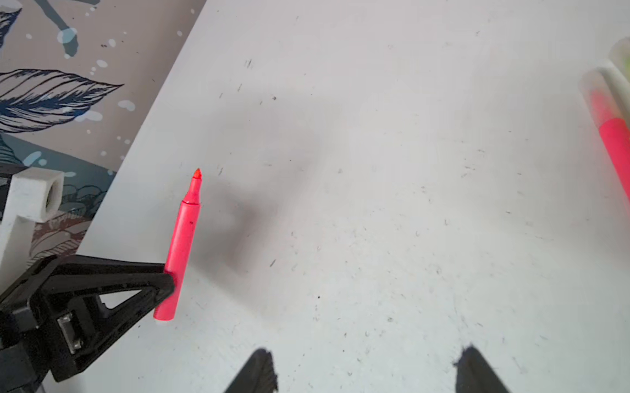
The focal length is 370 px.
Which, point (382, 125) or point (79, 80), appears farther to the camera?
point (79, 80)

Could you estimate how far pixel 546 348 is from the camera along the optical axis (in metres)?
0.21

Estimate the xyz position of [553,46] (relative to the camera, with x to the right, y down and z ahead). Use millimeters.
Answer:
(182, -106, 250)

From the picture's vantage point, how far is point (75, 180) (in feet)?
2.32

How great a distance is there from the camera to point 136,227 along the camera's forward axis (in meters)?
0.57

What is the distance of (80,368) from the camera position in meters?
0.30

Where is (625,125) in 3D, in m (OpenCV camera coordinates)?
(0.192, -0.041, 0.201)

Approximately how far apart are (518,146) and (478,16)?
12.8 centimetres

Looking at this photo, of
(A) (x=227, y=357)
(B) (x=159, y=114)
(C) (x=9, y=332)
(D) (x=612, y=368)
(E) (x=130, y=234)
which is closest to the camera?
(D) (x=612, y=368)

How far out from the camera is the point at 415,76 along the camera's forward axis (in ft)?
1.08

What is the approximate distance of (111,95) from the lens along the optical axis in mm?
703

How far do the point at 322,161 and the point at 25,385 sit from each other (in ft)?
0.85

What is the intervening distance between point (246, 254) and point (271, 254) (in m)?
0.04

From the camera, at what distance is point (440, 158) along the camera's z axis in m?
0.29

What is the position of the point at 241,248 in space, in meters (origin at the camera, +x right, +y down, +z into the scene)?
(-0.073, 0.049, 0.412)

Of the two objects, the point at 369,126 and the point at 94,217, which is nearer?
the point at 369,126

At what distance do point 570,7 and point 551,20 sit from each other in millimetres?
16

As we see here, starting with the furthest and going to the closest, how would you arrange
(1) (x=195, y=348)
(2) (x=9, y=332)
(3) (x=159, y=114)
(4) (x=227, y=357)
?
(3) (x=159, y=114) → (1) (x=195, y=348) → (4) (x=227, y=357) → (2) (x=9, y=332)

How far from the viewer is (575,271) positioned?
0.685 feet

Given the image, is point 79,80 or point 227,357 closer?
point 227,357

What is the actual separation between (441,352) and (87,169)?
68.1 cm

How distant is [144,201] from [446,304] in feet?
1.56

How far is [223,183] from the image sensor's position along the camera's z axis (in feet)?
1.54
